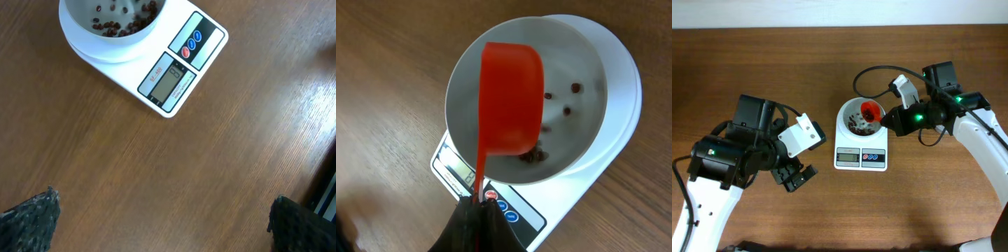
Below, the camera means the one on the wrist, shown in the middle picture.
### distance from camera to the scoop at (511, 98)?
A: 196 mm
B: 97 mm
B

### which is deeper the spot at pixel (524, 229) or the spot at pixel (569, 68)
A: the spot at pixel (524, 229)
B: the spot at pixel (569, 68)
A

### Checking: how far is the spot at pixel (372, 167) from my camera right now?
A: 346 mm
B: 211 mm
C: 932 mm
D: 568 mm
A

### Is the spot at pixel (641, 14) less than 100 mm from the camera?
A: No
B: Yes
A

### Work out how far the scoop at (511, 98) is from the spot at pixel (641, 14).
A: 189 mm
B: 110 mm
A

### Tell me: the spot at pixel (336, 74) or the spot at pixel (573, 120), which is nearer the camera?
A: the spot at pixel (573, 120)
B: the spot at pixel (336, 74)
A

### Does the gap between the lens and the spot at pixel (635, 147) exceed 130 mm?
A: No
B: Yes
B

